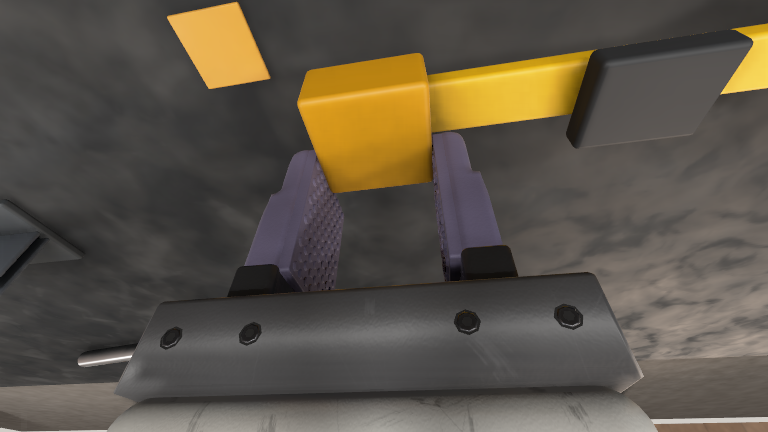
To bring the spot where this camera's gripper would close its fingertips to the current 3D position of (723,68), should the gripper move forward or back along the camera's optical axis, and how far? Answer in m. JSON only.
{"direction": "back", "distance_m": 0.036}

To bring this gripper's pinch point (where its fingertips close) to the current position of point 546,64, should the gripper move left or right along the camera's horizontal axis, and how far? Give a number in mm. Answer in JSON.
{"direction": "right", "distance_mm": 53}

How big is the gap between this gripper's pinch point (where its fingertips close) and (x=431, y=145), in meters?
0.03

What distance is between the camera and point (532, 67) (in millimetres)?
105

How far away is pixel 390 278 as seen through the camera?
0.884 feet

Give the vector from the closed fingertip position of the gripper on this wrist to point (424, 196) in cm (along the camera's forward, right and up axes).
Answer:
(6.9, 2.5, -0.2)

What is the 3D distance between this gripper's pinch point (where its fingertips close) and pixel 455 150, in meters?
0.04

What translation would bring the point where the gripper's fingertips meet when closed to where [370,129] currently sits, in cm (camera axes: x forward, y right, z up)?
(-2.6, -0.4, 1.3)

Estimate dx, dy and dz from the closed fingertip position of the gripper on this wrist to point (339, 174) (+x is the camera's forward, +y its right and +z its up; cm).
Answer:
(-1.2, -1.6, 0.1)

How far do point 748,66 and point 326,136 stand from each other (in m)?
0.14

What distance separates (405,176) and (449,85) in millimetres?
34

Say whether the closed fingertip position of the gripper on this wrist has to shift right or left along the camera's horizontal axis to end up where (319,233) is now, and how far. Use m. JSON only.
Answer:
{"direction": "left", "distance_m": 0.021}

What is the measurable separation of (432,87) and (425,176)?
3.0cm

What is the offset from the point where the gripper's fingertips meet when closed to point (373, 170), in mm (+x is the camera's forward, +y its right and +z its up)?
(-13, -3, 2)

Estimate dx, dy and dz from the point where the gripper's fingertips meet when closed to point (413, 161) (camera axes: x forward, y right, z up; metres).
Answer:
(-0.016, 0.011, 0.005)

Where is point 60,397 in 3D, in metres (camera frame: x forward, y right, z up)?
(4.184, -4.132, -2.318)

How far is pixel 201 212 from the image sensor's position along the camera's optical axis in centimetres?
21.2

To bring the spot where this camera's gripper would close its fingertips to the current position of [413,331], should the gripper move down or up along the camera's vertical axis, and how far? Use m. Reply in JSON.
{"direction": "down", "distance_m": 0.036}

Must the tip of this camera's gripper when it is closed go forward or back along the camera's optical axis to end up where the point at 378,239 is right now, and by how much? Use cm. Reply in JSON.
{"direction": "forward", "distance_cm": 10.1}

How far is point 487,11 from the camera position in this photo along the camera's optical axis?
126 millimetres
